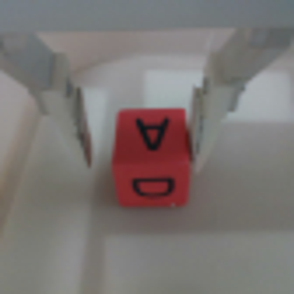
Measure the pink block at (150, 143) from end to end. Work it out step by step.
Actual span ≈ 4.7 cm
Edges: (150, 110), (150, 204)
Span in pixels = 204 - 110 = 94 px
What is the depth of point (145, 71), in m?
0.262
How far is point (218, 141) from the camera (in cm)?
21.7
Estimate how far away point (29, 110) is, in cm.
23.5
